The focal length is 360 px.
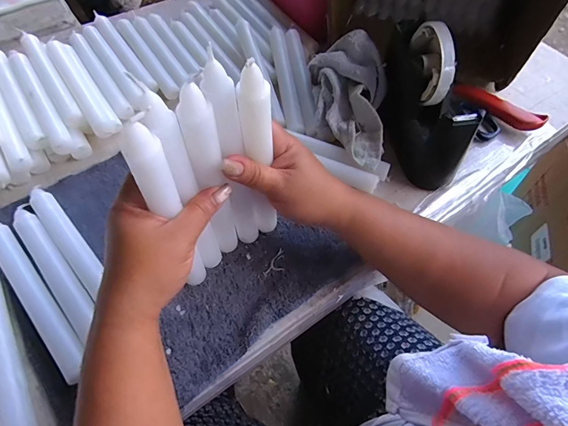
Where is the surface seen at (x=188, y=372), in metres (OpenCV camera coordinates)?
(-0.081, 0.137, 0.313)

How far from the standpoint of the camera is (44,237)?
14.64 inches

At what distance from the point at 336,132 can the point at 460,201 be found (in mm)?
167

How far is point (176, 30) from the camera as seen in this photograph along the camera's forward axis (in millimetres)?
566

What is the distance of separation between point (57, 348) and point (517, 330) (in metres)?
0.376

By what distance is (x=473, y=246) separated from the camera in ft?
1.022

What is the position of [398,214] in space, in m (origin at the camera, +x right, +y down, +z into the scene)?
(0.103, 0.002, 0.311)

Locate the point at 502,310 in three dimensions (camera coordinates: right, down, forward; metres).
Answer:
(0.184, 0.082, 0.287)

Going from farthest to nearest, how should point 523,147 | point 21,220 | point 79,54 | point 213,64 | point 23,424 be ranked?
point 79,54
point 523,147
point 21,220
point 23,424
point 213,64

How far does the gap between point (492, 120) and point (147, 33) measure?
1.707ft

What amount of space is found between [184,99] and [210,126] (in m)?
0.027

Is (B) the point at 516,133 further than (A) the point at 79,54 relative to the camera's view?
No

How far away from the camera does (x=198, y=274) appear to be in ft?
1.167

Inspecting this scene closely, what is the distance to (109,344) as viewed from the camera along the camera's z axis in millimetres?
233

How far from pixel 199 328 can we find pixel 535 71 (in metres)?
0.600

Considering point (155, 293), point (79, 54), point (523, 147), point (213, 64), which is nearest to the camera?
point (213, 64)

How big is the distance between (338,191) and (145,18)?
18.89 inches

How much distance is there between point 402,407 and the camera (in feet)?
0.828

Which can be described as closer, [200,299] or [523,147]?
[200,299]

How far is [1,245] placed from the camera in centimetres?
36.9

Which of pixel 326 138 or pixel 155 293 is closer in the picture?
pixel 155 293

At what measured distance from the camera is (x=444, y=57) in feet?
1.167

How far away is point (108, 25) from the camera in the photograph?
572 millimetres
